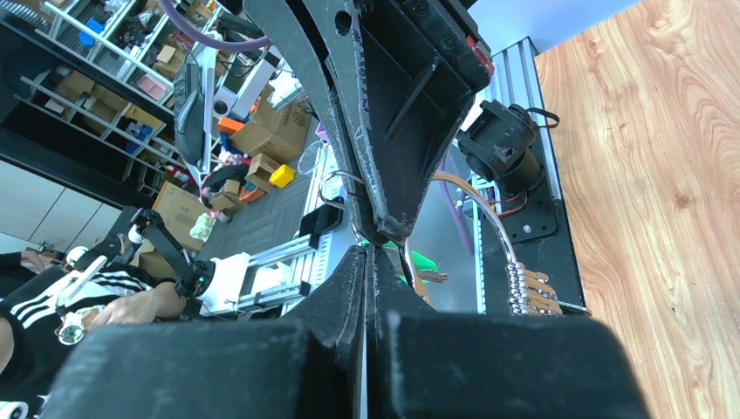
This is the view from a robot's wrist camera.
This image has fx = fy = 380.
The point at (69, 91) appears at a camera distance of 371 cm.
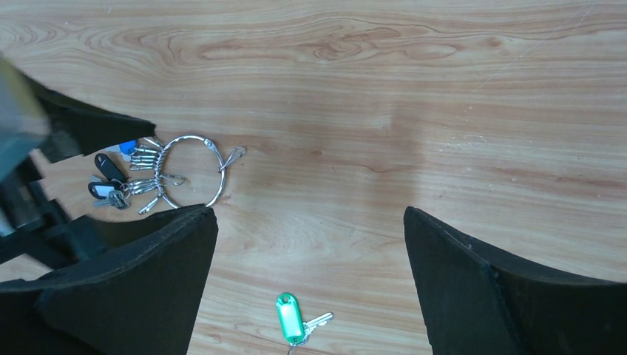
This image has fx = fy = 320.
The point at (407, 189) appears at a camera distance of 29 cm.
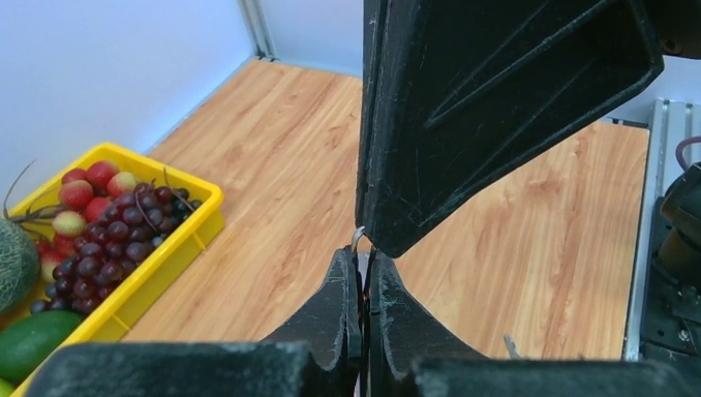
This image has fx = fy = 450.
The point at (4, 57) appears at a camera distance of 55 cm.
